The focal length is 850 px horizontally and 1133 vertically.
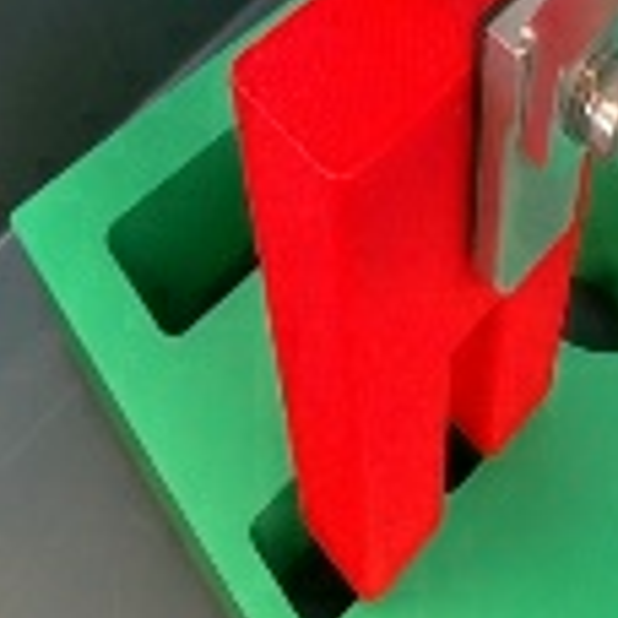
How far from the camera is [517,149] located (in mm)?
126

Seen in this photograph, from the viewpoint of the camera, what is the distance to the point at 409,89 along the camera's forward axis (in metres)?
0.12

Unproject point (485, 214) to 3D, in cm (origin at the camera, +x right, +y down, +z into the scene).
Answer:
(2.9, -1.2, 13.6)

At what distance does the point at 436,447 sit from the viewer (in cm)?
17.5

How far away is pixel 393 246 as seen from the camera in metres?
0.13

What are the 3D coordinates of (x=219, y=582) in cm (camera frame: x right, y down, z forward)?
(-2.0, 4.8, 20.1)

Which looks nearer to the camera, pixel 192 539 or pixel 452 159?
pixel 452 159

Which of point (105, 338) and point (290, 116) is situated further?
point (105, 338)

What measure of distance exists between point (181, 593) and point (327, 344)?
0.403 feet

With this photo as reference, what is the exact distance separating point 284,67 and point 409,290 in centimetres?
3.4

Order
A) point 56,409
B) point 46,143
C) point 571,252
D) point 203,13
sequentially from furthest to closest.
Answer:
point 203,13, point 46,143, point 56,409, point 571,252

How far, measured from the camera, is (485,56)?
4.75 inches

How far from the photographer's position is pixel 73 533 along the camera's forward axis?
0.832 feet

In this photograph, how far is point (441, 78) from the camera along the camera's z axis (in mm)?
121

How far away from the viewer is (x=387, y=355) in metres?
0.15

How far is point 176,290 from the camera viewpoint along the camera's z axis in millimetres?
270

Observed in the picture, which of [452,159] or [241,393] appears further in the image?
[241,393]

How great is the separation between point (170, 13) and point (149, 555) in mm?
151

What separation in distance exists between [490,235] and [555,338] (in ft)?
0.21

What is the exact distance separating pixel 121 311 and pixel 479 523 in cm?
10.0

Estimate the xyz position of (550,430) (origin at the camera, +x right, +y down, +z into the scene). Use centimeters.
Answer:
(6.0, 2.3, 20.3)

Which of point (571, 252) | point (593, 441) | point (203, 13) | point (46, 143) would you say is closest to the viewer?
point (571, 252)

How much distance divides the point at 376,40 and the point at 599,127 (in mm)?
34
